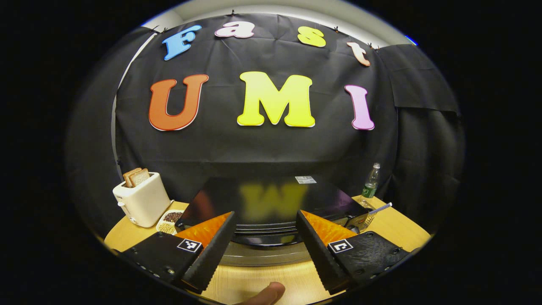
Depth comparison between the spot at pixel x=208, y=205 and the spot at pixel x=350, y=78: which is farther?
the spot at pixel x=350, y=78
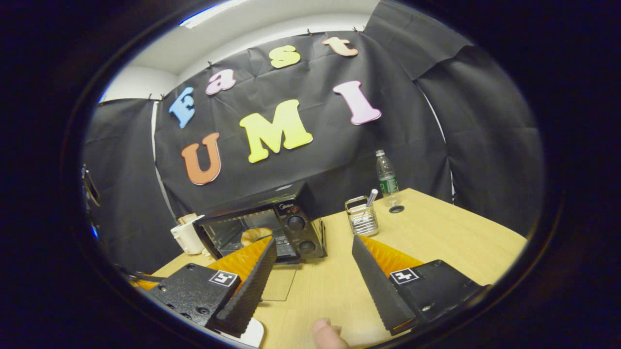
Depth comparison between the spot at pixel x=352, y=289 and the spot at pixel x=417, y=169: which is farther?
the spot at pixel x=417, y=169
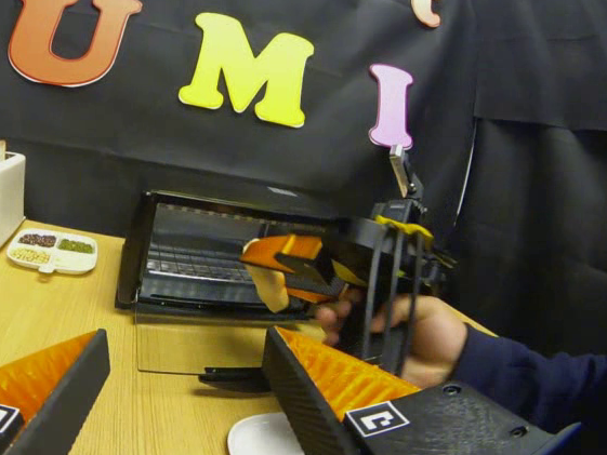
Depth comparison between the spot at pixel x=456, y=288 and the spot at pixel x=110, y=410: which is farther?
the spot at pixel x=456, y=288
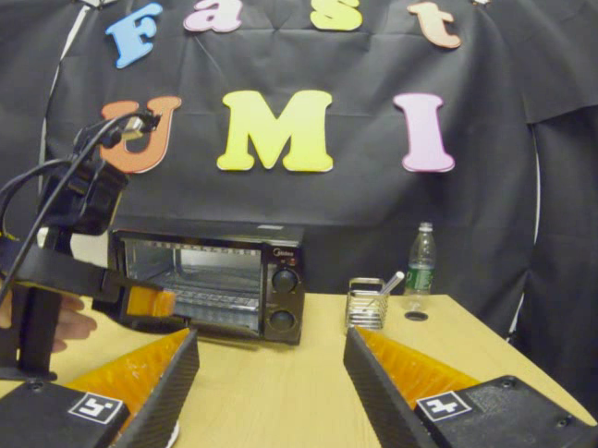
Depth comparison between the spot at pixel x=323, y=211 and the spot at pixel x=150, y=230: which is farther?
the spot at pixel x=323, y=211
